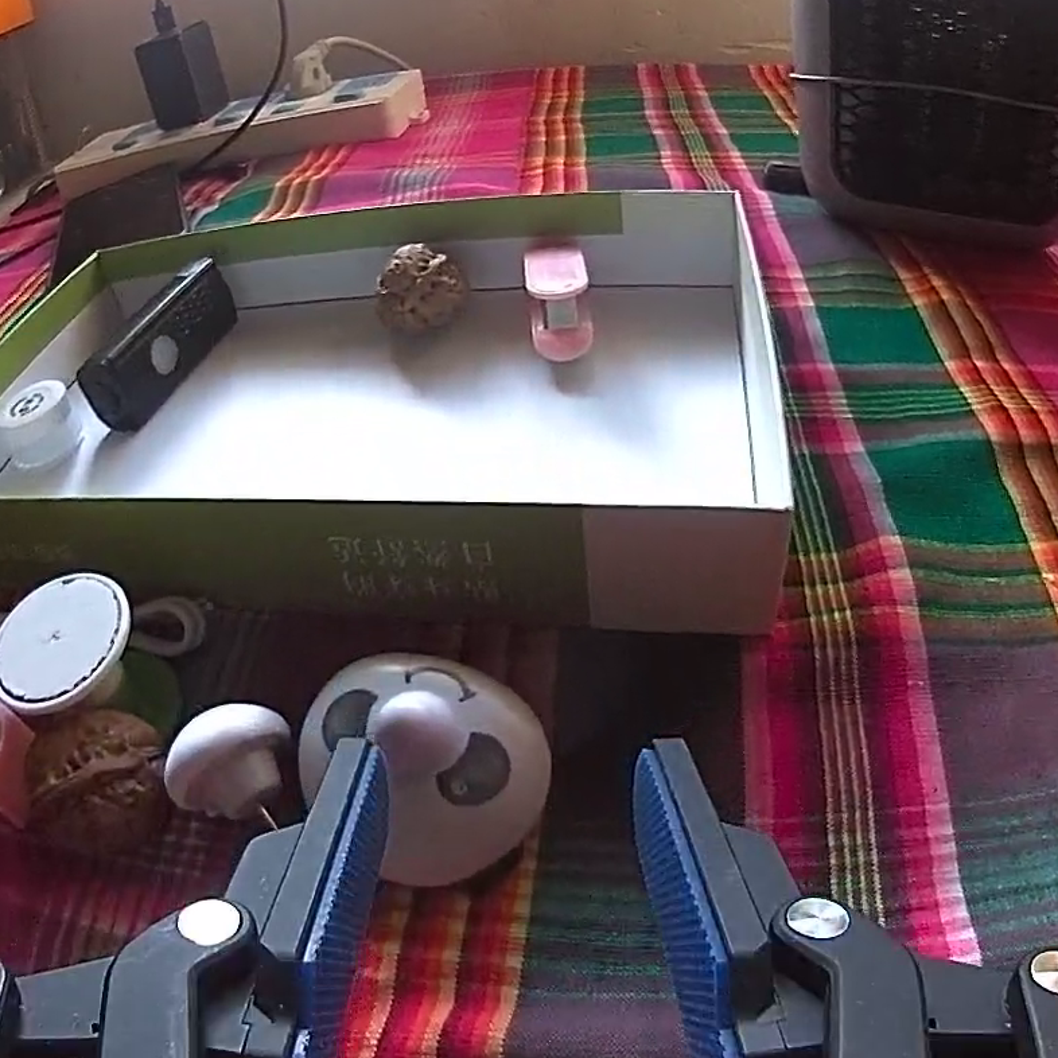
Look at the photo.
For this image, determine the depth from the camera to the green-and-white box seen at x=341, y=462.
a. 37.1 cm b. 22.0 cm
b. 22.0 cm
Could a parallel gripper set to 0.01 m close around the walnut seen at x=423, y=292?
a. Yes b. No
b. No
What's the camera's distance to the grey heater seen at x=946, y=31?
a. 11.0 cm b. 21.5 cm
b. 21.5 cm
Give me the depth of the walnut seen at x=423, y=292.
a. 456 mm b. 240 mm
b. 240 mm
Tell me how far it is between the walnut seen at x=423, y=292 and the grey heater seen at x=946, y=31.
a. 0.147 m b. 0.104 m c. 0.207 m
c. 0.207 m
